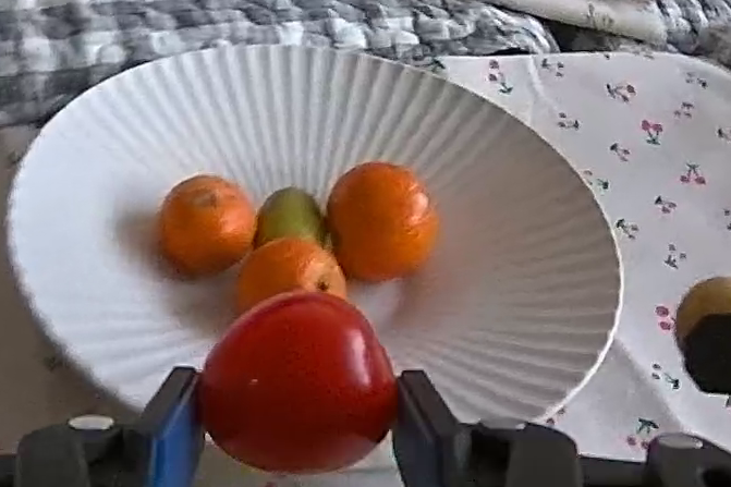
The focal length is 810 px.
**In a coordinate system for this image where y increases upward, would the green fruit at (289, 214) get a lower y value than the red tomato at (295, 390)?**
no

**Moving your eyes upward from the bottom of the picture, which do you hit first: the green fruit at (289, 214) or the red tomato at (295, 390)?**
the red tomato

